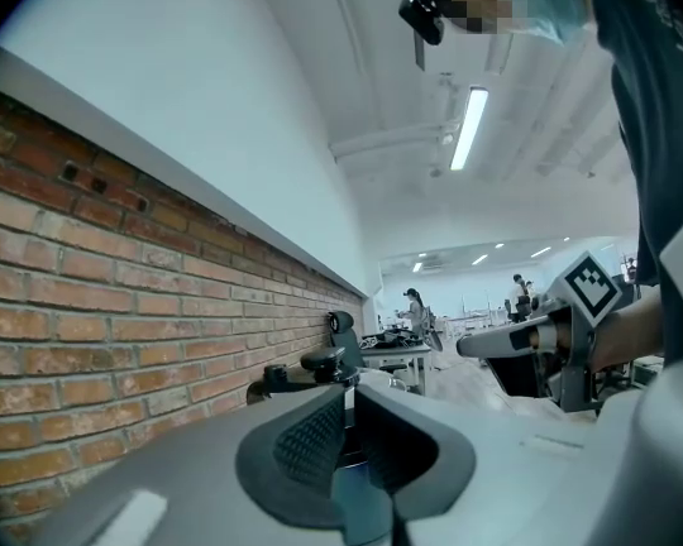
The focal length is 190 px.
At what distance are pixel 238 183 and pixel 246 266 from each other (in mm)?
306

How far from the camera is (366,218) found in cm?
332.5

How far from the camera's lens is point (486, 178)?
2.920 m

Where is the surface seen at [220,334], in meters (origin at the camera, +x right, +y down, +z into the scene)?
(-0.376, 0.183, 0.515)

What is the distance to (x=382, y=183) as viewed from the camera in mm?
2868

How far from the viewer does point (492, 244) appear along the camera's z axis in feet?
9.293

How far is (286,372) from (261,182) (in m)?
0.624

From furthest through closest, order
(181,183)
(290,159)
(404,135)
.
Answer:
1. (404,135)
2. (290,159)
3. (181,183)

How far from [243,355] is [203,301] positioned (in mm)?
239

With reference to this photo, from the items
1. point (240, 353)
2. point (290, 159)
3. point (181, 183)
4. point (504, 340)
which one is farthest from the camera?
point (290, 159)

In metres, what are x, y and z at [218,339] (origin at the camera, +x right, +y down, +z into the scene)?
(-0.378, 0.195, 0.501)

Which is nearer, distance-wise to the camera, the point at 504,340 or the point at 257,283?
the point at 504,340

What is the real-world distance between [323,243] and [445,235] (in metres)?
2.617

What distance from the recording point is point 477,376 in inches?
90.45

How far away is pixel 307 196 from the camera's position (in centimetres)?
104.9

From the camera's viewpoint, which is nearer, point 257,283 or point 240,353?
point 240,353

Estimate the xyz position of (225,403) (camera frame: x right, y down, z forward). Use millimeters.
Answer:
(-359, 391, 451)

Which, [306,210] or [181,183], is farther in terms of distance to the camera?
[306,210]

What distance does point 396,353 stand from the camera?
1.592 metres

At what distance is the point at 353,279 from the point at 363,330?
1320 mm

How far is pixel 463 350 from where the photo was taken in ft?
0.503

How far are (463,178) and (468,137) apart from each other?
5.180ft

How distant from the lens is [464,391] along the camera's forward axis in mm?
1939
